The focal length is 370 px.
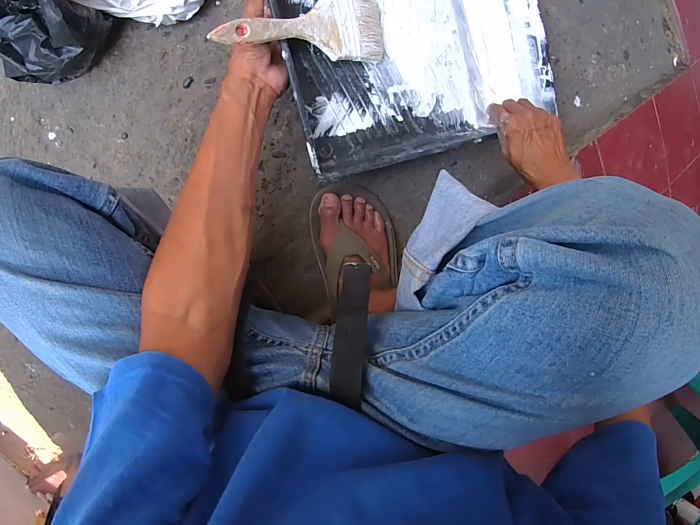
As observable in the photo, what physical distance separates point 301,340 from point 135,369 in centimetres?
16.4

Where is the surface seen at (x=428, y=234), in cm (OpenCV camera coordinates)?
(6.5, -2.4, 30.6)

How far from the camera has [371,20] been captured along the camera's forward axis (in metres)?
0.34

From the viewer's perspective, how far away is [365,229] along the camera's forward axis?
50.2cm

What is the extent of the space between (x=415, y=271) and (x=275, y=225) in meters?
0.29

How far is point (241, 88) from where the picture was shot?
11.77 inches

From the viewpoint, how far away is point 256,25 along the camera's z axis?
0.28m

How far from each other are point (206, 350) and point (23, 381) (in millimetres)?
716

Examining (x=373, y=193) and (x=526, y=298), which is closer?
(x=526, y=298)

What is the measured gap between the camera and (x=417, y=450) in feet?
0.80

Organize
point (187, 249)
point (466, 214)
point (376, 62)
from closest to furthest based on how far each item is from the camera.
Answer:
1. point (187, 249)
2. point (466, 214)
3. point (376, 62)

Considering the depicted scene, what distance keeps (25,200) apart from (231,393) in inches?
8.32

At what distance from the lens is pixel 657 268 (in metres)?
0.11

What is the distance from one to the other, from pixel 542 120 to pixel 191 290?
1.209 feet

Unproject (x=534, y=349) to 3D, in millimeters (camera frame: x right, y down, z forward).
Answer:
(91, 41, 163)

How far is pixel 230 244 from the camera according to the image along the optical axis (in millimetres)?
269

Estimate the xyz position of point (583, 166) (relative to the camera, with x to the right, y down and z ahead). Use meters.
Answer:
(0.384, -0.158, 0.507)

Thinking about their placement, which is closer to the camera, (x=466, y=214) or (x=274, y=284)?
(x=466, y=214)

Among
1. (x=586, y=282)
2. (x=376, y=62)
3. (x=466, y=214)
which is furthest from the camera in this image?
(x=376, y=62)

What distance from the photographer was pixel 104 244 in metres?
0.21

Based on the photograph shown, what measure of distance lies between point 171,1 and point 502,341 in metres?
0.48

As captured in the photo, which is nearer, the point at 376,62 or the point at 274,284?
the point at 376,62

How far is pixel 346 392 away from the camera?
26.0cm
